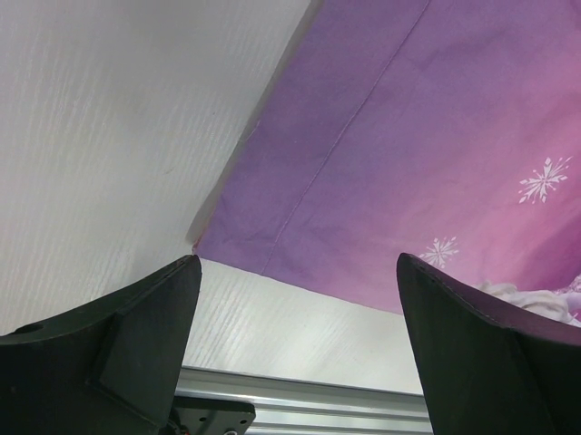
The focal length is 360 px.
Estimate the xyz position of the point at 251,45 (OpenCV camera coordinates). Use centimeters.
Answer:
(-2.1, -8.6, 17.5)

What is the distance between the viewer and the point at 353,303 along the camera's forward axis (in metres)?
0.29

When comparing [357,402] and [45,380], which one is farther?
[357,402]

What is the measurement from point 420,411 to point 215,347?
29.7cm

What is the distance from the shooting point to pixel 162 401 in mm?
108

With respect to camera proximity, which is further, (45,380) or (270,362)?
(270,362)

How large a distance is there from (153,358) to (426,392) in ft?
0.28

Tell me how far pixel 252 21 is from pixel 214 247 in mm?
132

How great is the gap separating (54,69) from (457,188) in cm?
25.0

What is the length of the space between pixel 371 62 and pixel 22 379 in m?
0.19

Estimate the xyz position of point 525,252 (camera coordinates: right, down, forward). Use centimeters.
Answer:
(20.5, 3.1, 31.2)

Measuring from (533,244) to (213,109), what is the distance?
0.29 metres

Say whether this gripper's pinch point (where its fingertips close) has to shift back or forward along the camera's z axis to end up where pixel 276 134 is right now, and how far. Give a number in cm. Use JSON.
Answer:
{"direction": "forward", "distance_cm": 5.2}

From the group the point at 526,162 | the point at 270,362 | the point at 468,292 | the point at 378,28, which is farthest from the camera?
the point at 270,362

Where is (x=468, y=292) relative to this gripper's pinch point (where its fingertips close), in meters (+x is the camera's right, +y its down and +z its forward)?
(0.048, 0.002, -0.051)

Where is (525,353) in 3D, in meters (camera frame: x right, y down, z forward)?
(0.042, 0.025, 0.064)

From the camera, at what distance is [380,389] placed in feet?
1.26

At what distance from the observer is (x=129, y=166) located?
0.19m

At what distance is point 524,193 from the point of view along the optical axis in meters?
0.27

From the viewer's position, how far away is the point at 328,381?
35.0 centimetres

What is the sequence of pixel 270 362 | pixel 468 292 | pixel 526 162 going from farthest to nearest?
pixel 270 362 > pixel 526 162 > pixel 468 292

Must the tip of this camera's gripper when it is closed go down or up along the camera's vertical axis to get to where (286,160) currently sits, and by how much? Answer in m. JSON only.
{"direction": "up", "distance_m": 0.053}

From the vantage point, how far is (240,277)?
0.828 feet

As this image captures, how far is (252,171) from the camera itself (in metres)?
0.21

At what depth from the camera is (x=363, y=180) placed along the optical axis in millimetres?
231

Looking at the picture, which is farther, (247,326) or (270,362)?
(270,362)

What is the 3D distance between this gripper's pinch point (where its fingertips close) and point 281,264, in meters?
0.10
